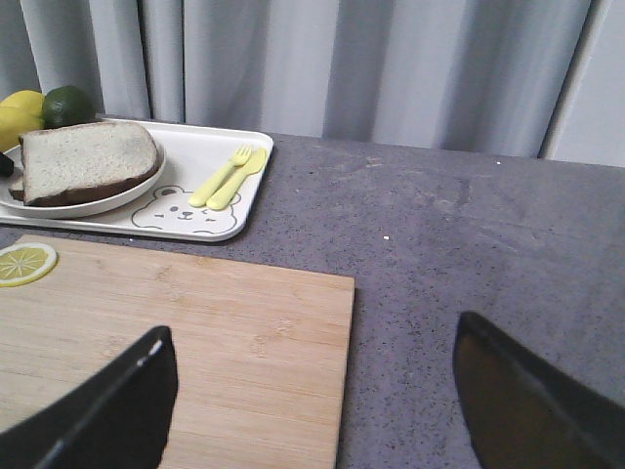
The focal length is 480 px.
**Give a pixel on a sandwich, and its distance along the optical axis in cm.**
89,161, 53 centimeters

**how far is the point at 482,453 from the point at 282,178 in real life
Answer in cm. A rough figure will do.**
54 centimeters

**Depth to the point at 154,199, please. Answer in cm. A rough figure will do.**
56 centimeters

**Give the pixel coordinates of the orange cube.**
I can't answer that: there isn't an orange cube in the photo.

